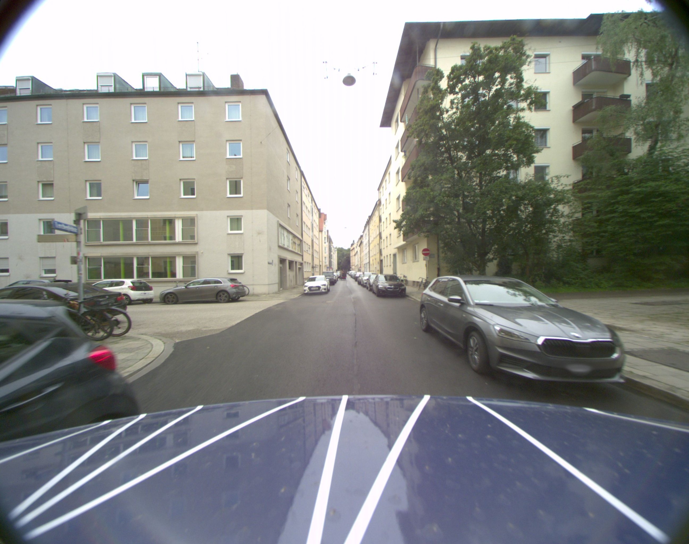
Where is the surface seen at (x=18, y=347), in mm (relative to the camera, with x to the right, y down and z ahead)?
(-1919, 427, 1420)

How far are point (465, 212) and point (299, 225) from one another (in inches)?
772

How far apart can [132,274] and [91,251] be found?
4713 millimetres

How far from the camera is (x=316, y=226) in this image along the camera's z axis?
1822 inches

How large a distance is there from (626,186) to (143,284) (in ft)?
91.1

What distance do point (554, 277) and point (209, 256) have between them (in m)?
23.5

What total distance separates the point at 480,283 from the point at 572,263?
695 centimetres

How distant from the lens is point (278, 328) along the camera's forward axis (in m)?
7.26

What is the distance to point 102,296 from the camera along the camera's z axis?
7.79m

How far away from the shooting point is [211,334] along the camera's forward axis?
6.86 meters

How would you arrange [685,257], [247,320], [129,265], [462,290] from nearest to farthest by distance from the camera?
[462,290]
[247,320]
[685,257]
[129,265]

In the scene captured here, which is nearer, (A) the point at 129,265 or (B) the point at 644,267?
(B) the point at 644,267

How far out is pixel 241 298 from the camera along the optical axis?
13808mm

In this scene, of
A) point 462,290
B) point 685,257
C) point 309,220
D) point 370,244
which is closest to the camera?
point 462,290

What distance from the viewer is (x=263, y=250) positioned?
17431 mm

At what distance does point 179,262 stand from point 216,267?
2.82m

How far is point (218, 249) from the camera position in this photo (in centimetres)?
1744

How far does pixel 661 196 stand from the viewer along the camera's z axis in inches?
460

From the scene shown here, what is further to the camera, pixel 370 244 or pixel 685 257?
pixel 370 244

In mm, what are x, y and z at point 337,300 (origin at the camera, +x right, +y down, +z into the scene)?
(-493, 1485, 13747)

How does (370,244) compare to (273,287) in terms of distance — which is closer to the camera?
(273,287)

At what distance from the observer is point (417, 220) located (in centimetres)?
1389

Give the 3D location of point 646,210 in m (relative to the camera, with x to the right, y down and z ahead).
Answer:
(15.09, -3.23, 12.17)
